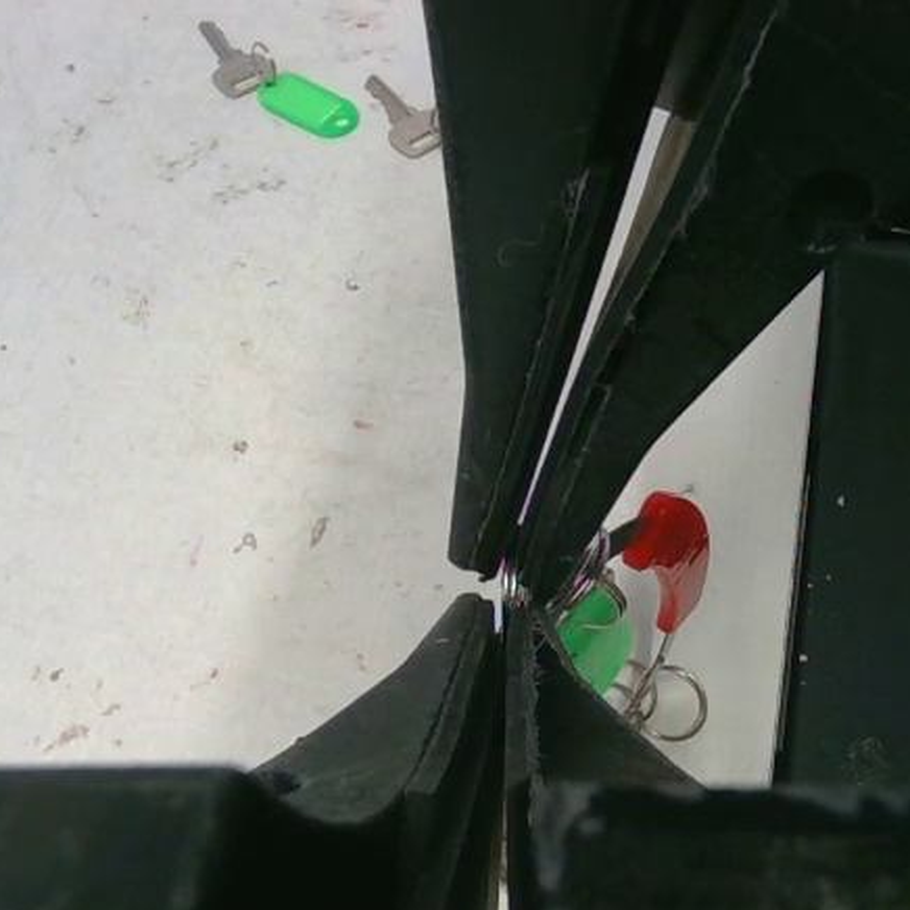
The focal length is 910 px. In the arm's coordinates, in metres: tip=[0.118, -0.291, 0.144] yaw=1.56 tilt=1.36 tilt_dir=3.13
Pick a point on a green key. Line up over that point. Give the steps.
Green key: at (316, 109)
Where the gripper would land: (519, 773)
Gap right in the image ≈ -0.092 m
Gap up in the image ≈ 0.273 m
Image right, in the arm's axes = (cos(yaw), sin(yaw)) = (cos(1.56), sin(1.56)) = (0.011, 1.000)
Image up, in the arm's axes = (-sin(yaw), cos(yaw)) = (-1.000, 0.011)
Move = gap right × image right + gap up × image up = -0.092 × (0.011, 1.000) + 0.273 × (-1.000, 0.011) = (-0.274, -0.089) m
New position = tip + move = (0.118, -0.291) + (-0.274, -0.089) = (-0.156, -0.380) m
Length of the move = √((-0.274)² + (-0.089)²) = 0.288 m
Lined up before moving (within 0.02 m)? 0.288 ≥ 0.02, so no
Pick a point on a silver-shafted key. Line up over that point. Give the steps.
Silver-shafted key: at (414, 136)
Where the gripper would land: (519, 773)
Gap right in the image ≈ -0.050 m
Gap up in the image ≈ 0.258 m
Image right, in the arm's axes = (cos(yaw), sin(yaw)) = (cos(1.56), sin(1.56)) = (0.011, 1.000)
Image up, in the arm's axes = (-sin(yaw), cos(yaw)) = (-1.000, 0.011)
Move = gap right × image right + gap up × image up = -0.050 × (0.011, 1.000) + 0.258 × (-1.000, 0.011) = (-0.259, -0.047) m
New position = tip + move = (0.118, -0.291) + (-0.259, -0.047) = (-0.141, -0.338) m
Length of the move = √((-0.259)² + (-0.047)²) = 0.263 m
Lined up before moving (within 0.02 m)? 0.263 ≥ 0.02, so no
